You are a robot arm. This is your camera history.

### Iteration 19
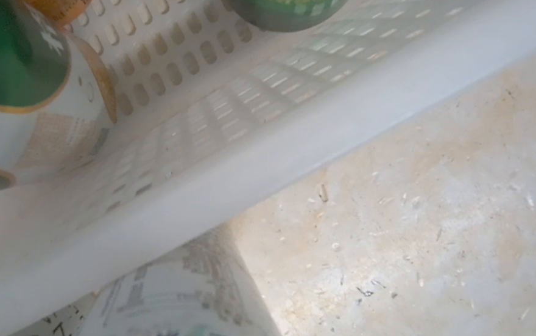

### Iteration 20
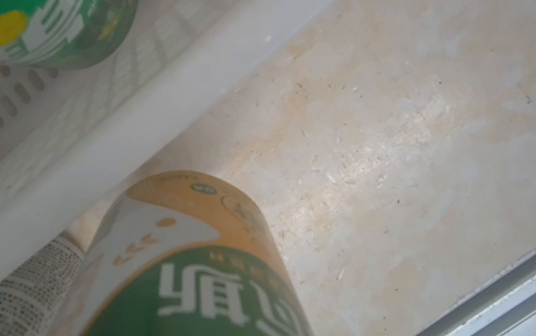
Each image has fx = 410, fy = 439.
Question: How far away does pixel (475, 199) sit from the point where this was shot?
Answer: 24.0 centimetres

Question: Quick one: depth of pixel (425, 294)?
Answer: 24.9 centimetres

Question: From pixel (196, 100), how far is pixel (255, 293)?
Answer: 4.3 centimetres

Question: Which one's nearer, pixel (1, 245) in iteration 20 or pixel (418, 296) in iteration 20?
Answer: pixel (1, 245) in iteration 20

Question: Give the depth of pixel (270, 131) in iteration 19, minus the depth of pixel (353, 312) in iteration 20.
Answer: -14.0 centimetres

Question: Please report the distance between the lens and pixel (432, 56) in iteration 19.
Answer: 10.6 centimetres

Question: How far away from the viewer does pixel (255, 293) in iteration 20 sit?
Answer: 8.4 centimetres

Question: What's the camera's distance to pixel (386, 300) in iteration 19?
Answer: 22.2 centimetres

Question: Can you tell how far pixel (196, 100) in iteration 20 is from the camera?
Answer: 9.8 centimetres

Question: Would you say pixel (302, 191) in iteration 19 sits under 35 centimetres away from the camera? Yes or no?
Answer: yes

